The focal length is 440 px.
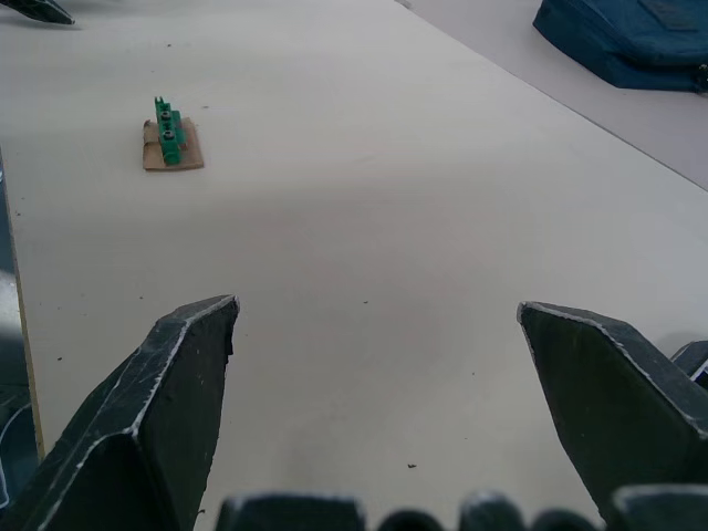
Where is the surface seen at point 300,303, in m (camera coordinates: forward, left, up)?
(0.173, 0.023, -0.016)

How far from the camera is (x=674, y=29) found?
1.390 feet

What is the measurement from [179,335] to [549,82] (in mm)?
422

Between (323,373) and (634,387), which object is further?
(323,373)

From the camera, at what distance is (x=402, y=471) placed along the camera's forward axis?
130mm

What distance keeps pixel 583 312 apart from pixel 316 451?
0.087 m

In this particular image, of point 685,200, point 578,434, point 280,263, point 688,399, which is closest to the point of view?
point 688,399

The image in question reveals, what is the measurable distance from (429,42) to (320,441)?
1.286 ft

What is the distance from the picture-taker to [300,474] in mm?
125

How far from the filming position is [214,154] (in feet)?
0.784

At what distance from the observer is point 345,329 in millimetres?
167

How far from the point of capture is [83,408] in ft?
0.198

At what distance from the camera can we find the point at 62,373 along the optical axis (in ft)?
0.466

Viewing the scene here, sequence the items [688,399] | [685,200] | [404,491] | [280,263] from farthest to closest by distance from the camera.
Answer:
[685,200] → [280,263] → [404,491] → [688,399]

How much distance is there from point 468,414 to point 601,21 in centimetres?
44.4

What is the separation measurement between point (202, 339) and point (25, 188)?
181mm

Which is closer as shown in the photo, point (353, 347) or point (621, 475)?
point (621, 475)

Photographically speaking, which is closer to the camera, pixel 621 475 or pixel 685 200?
pixel 621 475

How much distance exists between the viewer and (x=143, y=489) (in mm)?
60

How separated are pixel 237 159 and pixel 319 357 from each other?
0.431 ft

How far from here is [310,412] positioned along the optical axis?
141 millimetres

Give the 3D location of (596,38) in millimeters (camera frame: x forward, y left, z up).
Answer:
(423, -232, 218)

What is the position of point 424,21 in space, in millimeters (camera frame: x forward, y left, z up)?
(459, -70, 255)
